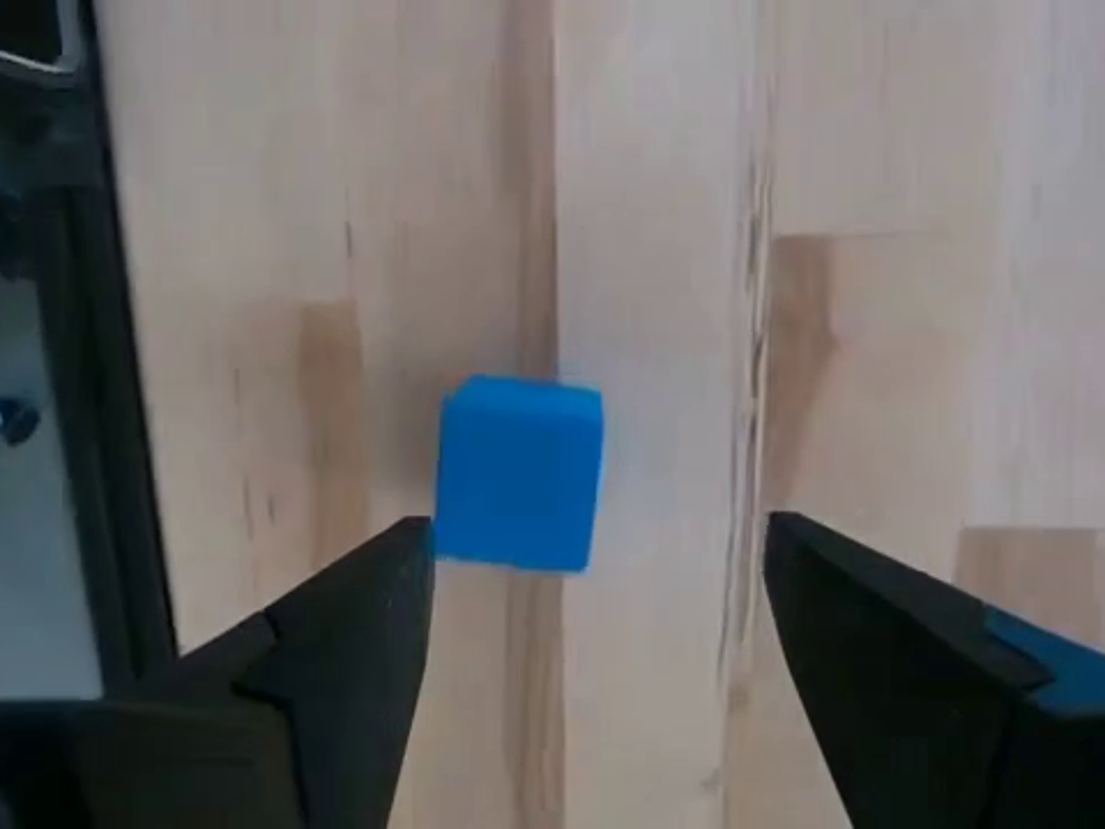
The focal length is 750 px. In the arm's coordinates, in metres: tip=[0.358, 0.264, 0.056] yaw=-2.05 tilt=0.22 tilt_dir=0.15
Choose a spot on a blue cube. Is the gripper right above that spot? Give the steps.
Blue cube: pixel (516, 475)
Spot straight below the gripper: (619, 453)
Gap right in the image ≈ -0.018 m
Gap up in the image ≈ 0.002 m
Image right, in the arm's axes = (cos(yaw), sin(yaw)) = (cos(-2.05), sin(-2.05)) = (-0.461, -0.887)
Image up, in the arm's axes = (-sin(yaw), cos(yaw)) = (0.887, -0.461)
Move = gap right × image right + gap up × image up = -0.018 × (-0.461, -0.887) + 0.002 × (0.887, -0.461) = (0.010, 0.015) m
New position = tip + move = (0.358, 0.264) + (0.010, 0.015) = (0.368, 0.279) m
Distance to move = √(0.010² + 0.015²) = 0.018 m
Lined up (within 0.02 m)? 0.018 < 0.02, so yes
